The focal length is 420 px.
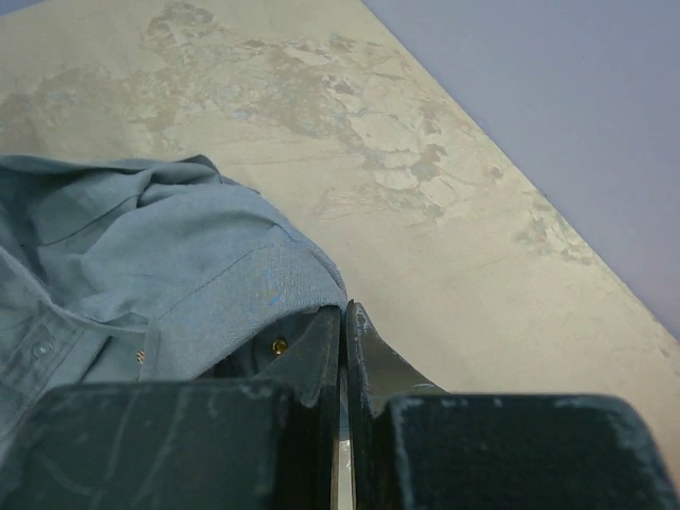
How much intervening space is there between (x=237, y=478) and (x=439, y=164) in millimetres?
421

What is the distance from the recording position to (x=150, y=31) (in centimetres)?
45.6

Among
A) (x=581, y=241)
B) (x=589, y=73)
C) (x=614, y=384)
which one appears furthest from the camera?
(x=581, y=241)

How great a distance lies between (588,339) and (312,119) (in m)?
0.336

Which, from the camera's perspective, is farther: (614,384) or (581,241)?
(581,241)

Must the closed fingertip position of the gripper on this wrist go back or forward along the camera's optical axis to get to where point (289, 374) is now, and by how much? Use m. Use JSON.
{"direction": "back", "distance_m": 0.066}

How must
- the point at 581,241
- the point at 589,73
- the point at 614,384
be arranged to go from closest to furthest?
the point at 589,73, the point at 614,384, the point at 581,241

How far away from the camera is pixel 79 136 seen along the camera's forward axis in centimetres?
40.2

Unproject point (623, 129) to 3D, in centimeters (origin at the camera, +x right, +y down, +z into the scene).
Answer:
(21.2, -10.2, 31.9)

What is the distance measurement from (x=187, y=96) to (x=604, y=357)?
1.546 feet

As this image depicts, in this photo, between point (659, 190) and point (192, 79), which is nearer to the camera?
point (659, 190)

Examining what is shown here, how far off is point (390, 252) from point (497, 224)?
0.363ft

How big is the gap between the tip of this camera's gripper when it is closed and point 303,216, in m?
0.252

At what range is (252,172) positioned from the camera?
40.2cm

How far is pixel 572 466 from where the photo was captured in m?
0.030

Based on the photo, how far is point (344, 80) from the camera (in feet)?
1.480

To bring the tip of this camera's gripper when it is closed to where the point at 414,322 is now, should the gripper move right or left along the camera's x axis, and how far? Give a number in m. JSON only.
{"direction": "right", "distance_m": 0.059}

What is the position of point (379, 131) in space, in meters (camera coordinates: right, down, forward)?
(0.032, -0.135, 0.431)

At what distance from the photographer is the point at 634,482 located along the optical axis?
2.9 centimetres

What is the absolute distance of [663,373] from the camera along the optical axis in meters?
0.363

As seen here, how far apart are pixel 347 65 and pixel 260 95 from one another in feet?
0.338

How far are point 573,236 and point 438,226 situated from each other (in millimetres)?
134

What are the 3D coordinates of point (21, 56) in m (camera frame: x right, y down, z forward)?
(-0.340, -0.213, 0.430)

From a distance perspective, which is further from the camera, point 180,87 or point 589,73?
point 180,87

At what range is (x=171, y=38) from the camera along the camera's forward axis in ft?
1.490

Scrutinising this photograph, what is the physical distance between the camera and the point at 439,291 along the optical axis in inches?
14.72

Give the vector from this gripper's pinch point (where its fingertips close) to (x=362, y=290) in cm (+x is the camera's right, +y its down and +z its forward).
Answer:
(1.4, 0.8, 22.0)
